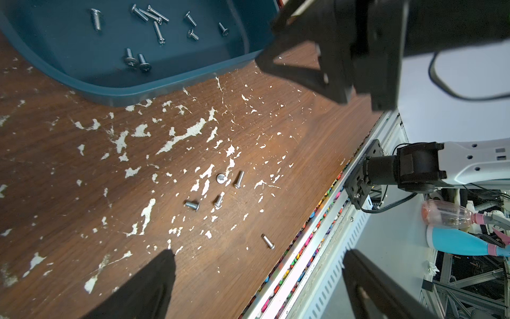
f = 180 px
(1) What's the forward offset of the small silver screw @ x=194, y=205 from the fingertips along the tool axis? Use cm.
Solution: 10.0 centimetres.
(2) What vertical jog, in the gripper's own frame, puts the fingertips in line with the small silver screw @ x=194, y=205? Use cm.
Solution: 5.2 centimetres down.
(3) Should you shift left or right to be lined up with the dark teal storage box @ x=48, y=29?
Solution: Left.
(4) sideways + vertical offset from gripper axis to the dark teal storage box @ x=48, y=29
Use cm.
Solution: 18.2 centimetres to the left, 11.1 centimetres up.
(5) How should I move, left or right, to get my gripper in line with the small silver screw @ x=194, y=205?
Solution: Left.
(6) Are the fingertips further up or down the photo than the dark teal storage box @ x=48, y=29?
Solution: Down.
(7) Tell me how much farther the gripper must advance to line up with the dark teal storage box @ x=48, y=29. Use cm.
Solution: 12.4 centimetres.
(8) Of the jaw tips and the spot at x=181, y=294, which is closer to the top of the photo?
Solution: The jaw tips.
